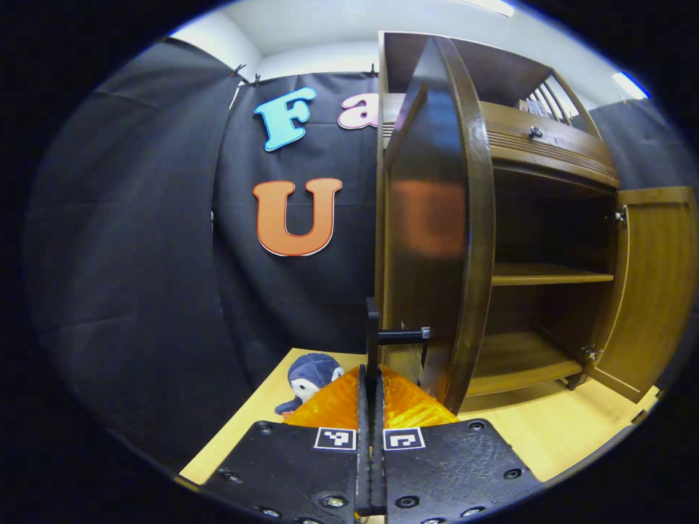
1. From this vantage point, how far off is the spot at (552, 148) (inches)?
about 9.7 inches
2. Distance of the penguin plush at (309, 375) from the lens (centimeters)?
about 31.1 centimeters
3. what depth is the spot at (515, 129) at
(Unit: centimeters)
about 26.2 centimeters
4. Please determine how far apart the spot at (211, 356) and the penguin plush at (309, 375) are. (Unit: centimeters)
about 55.4 centimeters
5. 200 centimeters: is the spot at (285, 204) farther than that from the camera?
no
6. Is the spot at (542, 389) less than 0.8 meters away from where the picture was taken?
yes
